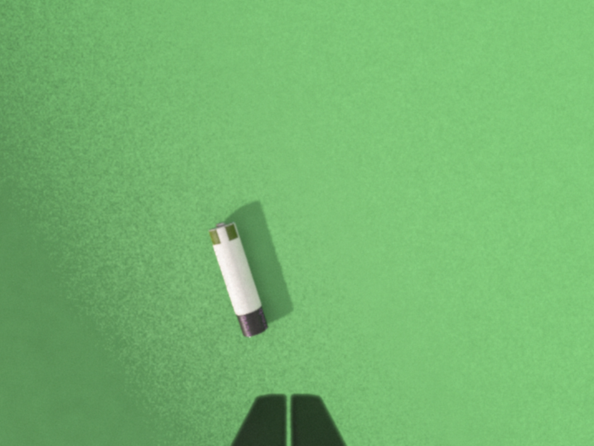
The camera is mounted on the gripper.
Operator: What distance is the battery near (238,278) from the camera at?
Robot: 7.3 inches
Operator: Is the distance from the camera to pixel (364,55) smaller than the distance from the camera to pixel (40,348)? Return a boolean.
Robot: true
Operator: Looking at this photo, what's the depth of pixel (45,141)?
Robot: 8.3 inches
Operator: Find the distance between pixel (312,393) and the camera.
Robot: 7.7 inches
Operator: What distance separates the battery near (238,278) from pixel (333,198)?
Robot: 1.9 inches
